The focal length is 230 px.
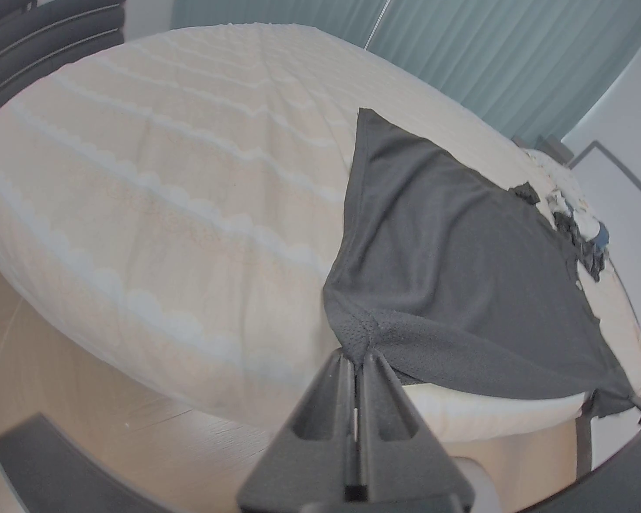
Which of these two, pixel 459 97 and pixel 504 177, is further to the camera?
pixel 459 97

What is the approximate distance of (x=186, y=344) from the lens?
11.9 cm

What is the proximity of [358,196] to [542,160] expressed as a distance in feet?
5.131

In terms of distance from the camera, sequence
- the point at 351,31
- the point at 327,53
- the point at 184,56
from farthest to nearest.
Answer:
1. the point at 351,31
2. the point at 327,53
3. the point at 184,56

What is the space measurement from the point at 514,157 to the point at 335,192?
1.085 m

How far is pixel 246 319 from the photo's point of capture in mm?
132

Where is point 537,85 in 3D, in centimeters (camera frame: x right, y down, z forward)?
(151.3, -121.1, 87.4)

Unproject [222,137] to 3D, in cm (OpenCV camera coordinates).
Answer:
(-10.0, -11.5, 20.0)

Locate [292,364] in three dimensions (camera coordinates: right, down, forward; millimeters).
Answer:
(-18, 65, 131)

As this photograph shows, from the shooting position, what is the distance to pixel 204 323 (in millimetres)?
124

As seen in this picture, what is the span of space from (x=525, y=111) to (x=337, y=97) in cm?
184.6

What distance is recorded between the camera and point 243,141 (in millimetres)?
205

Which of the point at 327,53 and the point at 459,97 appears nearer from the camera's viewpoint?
the point at 327,53

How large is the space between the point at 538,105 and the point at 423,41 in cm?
103.0

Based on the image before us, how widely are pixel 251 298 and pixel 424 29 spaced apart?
1.770 meters

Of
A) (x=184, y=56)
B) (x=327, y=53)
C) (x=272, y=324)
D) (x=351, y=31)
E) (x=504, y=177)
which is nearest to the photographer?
(x=272, y=324)

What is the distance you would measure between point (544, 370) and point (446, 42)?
1767 mm

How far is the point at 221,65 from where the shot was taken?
29.2 centimetres

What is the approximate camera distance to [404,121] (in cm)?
39.3

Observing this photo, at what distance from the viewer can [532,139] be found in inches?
48.02

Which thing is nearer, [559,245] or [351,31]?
[559,245]

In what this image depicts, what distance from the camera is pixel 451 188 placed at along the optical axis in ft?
0.932

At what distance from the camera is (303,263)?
0.532ft
